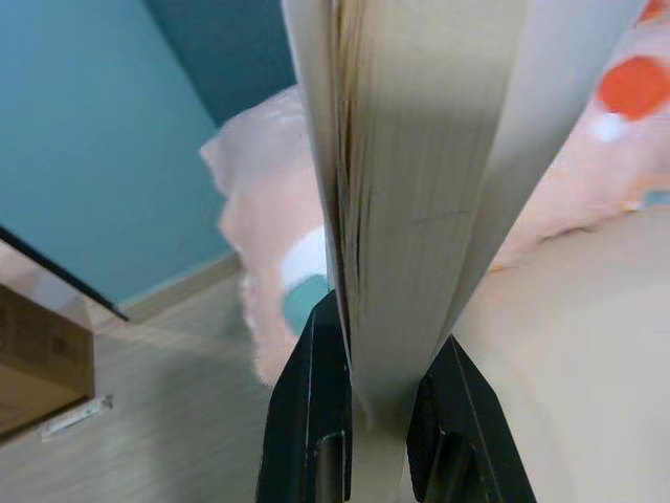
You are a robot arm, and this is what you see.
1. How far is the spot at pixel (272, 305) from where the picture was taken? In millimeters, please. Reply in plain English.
The spot at pixel (272, 305) lies at roughly 350 millimeters from the camera.
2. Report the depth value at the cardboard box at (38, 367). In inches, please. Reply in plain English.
The estimated depth of the cardboard box at (38, 367) from the camera is 33.1 inches.
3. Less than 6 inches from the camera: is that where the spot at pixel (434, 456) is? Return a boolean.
true
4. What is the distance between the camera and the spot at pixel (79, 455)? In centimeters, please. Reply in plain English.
In camera coordinates, the spot at pixel (79, 455) has a depth of 85.2 centimeters.
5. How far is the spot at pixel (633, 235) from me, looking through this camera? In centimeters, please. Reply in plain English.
The spot at pixel (633, 235) has a depth from the camera of 35.7 centimeters.
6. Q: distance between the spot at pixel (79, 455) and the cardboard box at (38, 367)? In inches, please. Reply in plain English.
The cardboard box at (38, 367) lies at a distance from the spot at pixel (79, 455) of about 7.6 inches.
